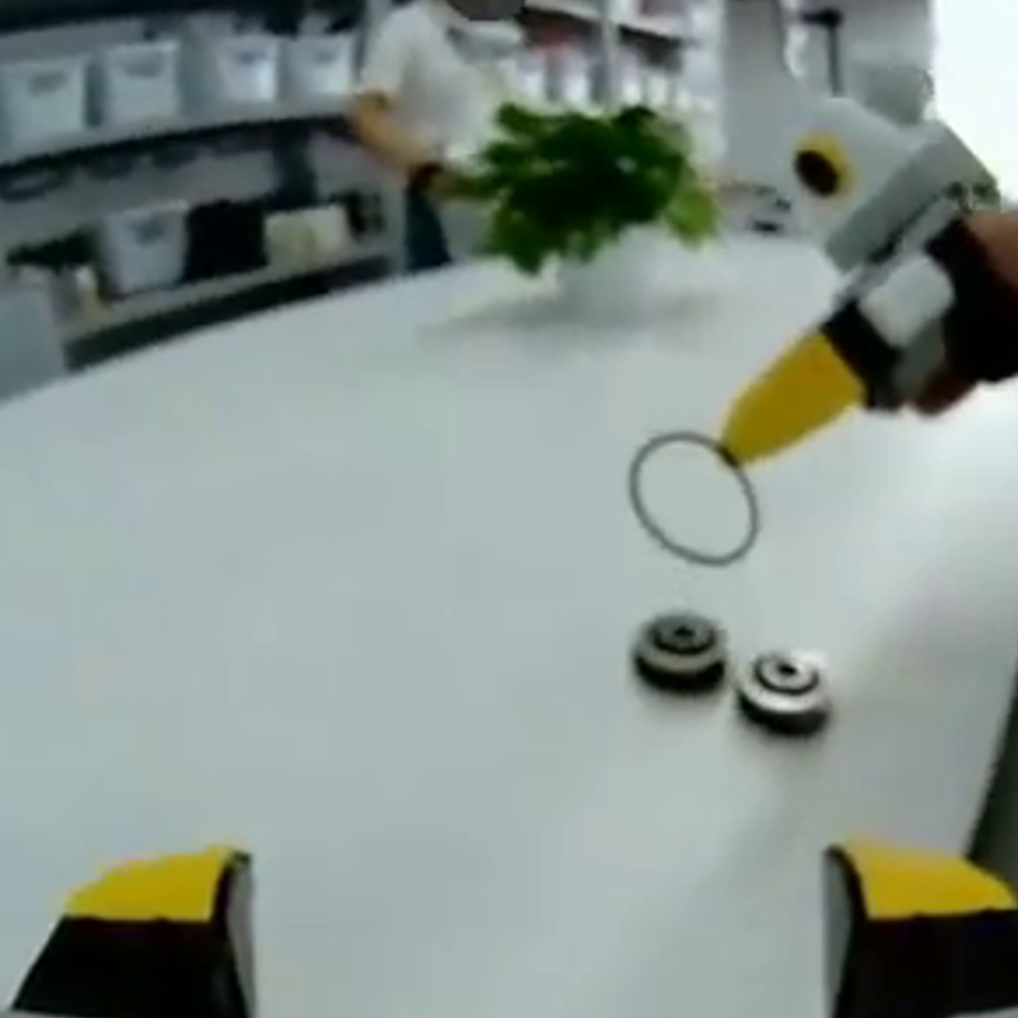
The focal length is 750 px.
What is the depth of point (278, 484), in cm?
54.6
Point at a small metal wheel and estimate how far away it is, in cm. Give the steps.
Location: (680, 655)
Edges: (634, 652), (725, 652)
Span in the image = 725 - 634 = 91 px
Real span ≈ 4.0 cm
Distance = focal length * real span / span in the image = 750 * 4.0 / 91 = 33.0 cm
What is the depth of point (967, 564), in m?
0.39
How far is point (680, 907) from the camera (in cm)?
21.7
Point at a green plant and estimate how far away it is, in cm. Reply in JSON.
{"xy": [561, 176], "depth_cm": 86.0}
